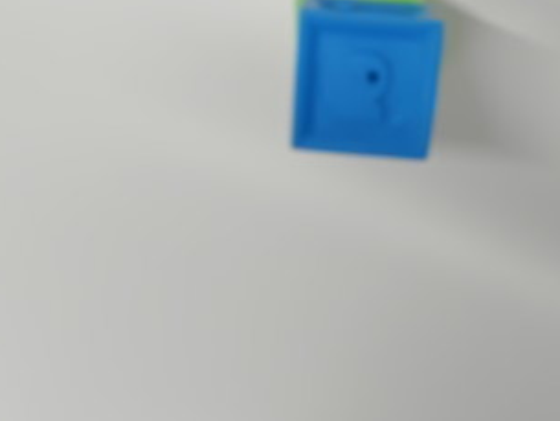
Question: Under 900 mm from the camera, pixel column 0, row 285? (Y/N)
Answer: Y

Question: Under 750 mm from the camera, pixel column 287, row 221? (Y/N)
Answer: Y

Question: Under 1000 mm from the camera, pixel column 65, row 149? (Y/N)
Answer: Y

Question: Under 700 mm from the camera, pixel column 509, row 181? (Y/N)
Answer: Y

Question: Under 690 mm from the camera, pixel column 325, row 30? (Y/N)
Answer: Y

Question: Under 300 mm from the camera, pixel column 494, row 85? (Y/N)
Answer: N

